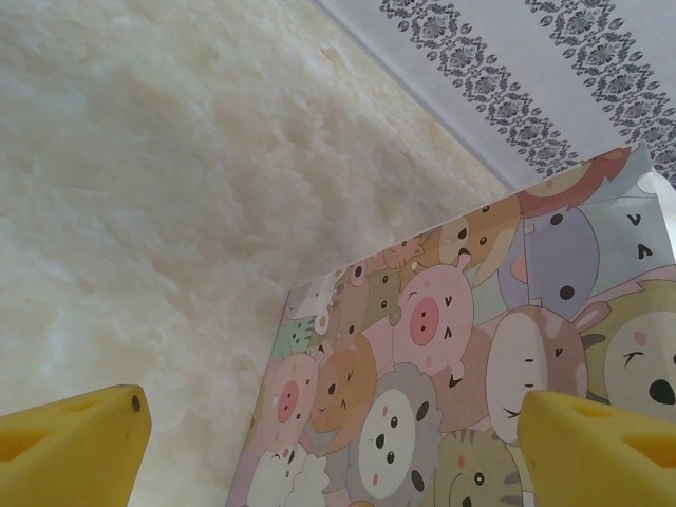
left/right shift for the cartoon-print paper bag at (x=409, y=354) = right: 1.6 inches
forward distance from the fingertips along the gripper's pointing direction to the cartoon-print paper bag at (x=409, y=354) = 4.2 inches
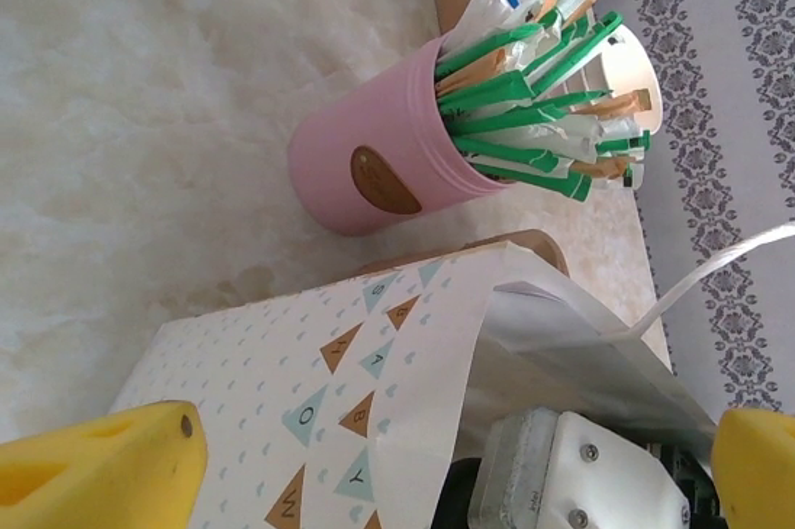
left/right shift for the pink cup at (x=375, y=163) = left: 2.1 inches
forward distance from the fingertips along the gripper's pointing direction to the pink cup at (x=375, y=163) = 10.5 inches
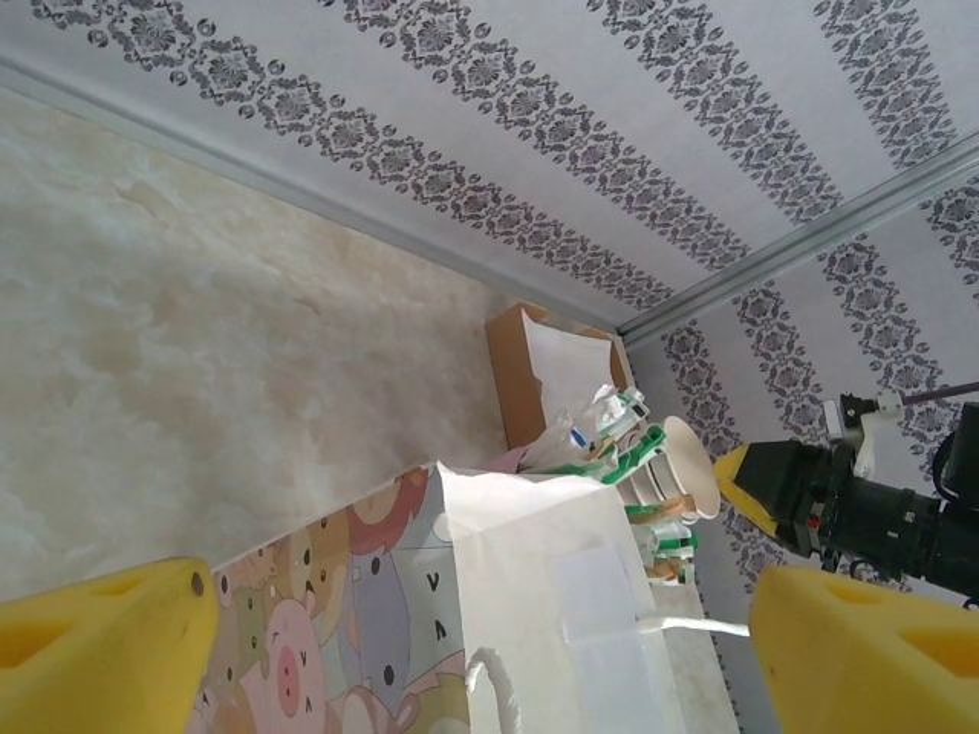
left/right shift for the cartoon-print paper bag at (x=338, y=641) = left: 2.1 inches
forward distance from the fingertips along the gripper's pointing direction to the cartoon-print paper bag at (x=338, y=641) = 3.5 inches
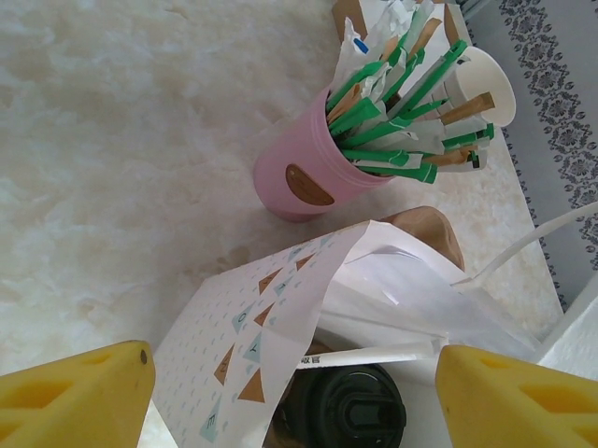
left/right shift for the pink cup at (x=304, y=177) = right: 0.3 inches
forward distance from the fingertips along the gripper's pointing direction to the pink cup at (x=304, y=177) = 10.5 inches
